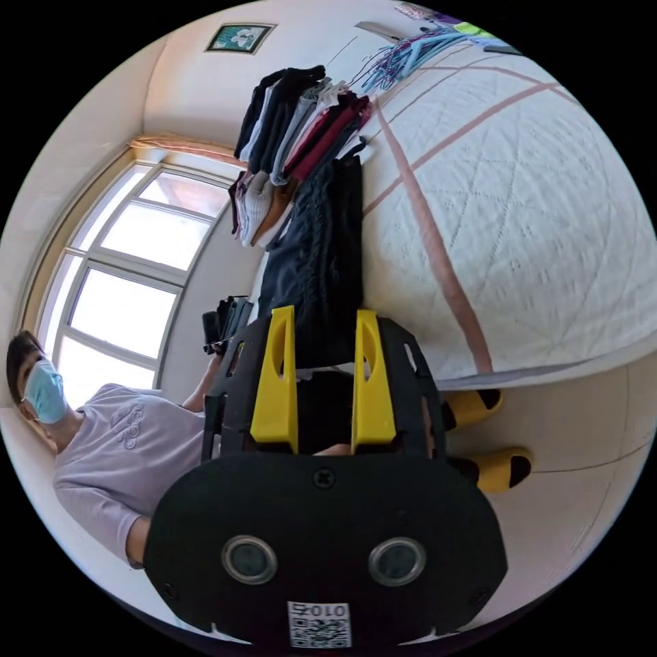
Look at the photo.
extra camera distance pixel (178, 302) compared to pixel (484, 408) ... 71.6 cm
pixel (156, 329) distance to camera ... 119.5 cm
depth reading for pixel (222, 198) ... 163.8 cm
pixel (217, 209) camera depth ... 158.7 cm
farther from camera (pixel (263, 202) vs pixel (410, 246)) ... pixel (263, 202)
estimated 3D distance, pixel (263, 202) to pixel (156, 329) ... 138.5 cm
